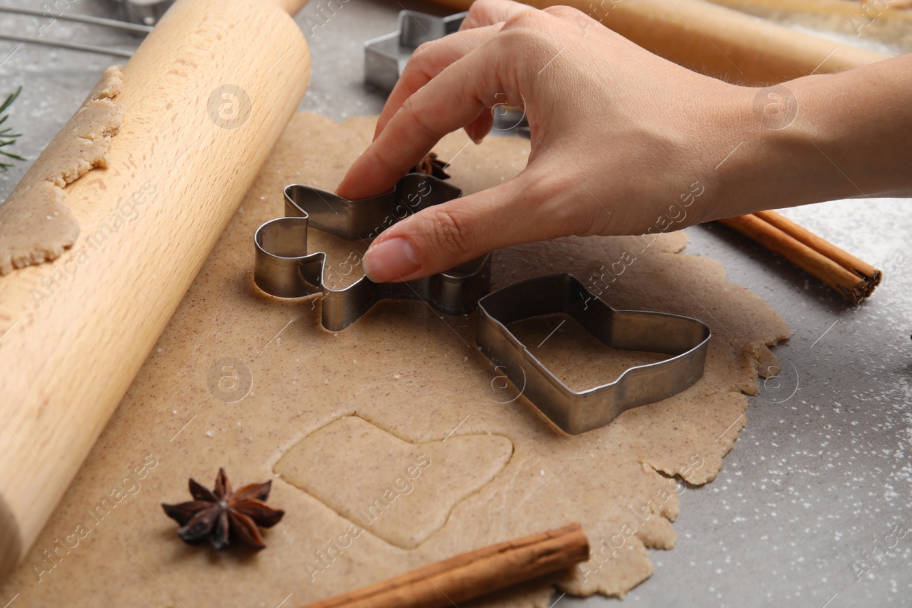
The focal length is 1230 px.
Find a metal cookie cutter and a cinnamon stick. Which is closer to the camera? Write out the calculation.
Metal cookie cutter: pixel (606, 331), depth ≈ 37.1 cm
Cinnamon stick: pixel (810, 253), depth ≈ 41.2 cm
Compare the depths: 37.1 < 41.2
Closer to the camera: metal cookie cutter
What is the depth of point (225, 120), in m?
0.39
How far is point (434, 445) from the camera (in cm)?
34.1
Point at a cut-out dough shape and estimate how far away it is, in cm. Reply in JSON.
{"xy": [393, 475], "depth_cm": 33.3}
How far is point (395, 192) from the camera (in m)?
0.41
